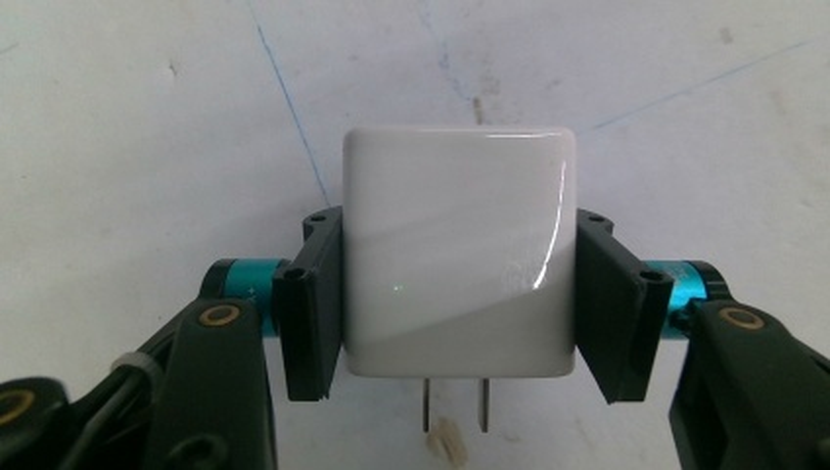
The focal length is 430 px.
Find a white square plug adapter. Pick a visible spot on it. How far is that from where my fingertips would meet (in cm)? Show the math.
Where the fingertips would meet: pixel (451, 263), depth ≈ 11.4 cm
White square plug adapter: pixel (459, 194), depth ≈ 8.9 cm
Forward = object depth − fingertip depth = 8.9 − 11.4 = -2.5 cm
Right of the fingertips ≈ 0.0 cm
Down from the fingertips ≈ -1.6 cm
Total distance = √(forward² + right² + down²) = √((-2.5)² + 0.0² + (-1.6)²) = 3.0 cm
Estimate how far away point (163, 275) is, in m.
0.14
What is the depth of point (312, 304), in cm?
7.5
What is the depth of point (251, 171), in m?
0.14
